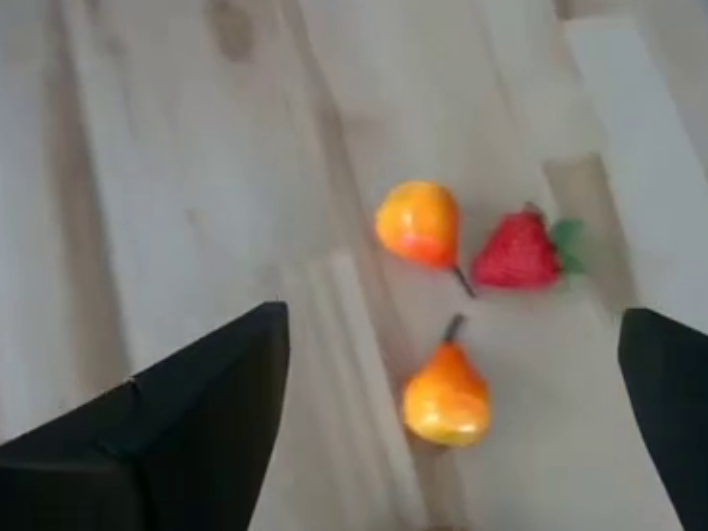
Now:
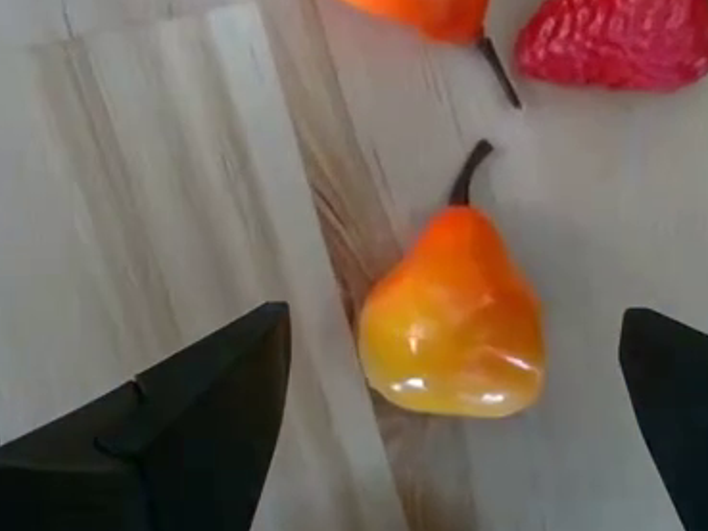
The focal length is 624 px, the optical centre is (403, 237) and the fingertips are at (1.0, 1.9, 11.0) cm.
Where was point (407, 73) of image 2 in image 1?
[422, 284]
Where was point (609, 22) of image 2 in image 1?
[508, 259]
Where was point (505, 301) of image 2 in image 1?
[471, 382]
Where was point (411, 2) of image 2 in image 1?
[424, 253]
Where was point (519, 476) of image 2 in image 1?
[483, 484]
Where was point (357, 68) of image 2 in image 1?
[398, 281]
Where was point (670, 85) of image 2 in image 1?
[539, 285]
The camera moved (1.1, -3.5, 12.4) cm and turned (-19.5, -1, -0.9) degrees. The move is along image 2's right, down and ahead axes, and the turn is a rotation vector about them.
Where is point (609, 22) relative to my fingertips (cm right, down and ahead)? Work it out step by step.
In image 1: (508, 259)
Lens distortion: small
Without the rotation = (508, 259) rotated by (19.5, 1, 0.9) degrees = (526, 42)
Disparity in x = 526 - 609 = -83 px
Pixels from centre = 526 - 403 = 123 px
Depth = (focal length × move right - pixels from centre × move ahead) / disparity = (624 × 1.1 - 123 × 12.4) / (-83) = (686.4 - 1525.2) / (-83) = -838.8 / (-83) = 10.1 cm
Right of the camera = (x - centre x) × depth / focal length = (609 - 403) × 10.1 / 624 = 3.3 cm
Down from the camera = (y - centre y) × depth / focal length = (22 - 237) × 10.1 / 624 = -3.5 cm
Offset = (right, down, depth) - fingertips = (3.3, -3.5, 10.1) - (1.0, 1.9, 11.0) = (2.3, -5.4, -0.9) cm
Would closing now pinch that exact spot? no
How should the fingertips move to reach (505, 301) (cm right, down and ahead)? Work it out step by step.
In image 1: (471, 382)
Lens distortion: small
Without the rotation = (471, 382) rotated by (19.5, 1, 0.9) degrees = (480, 168)
Disparity in y = 168 - 301 = -133 px
Pixels from centre = 168 - 237 = -69 px
Depth = (focal length × move down - pixels from centre × move ahead) / disparity = (624 × (-3.5) - (-69) × 12.4) / (-133) = (-2184 - (-855.6)) / (-133) = -1328.4 / (-133) = 10.0 cm
Right of the camera = (x - centre x) × depth / focal length = (505 - 403) × 10.0 / 624 = 1.6 cm
Down from the camera = (y - centre y) × depth / focal length = (301 - 237) × 10.0 / 624 = 1.0 cm
Offset = (right, down, depth) - fingertips = (1.6, 1.0, 10.0) - (1.0, 1.9, 11.0) = (0.6, -0.9, -1.0) cm
Would closing now pinch that exact spot? maybe
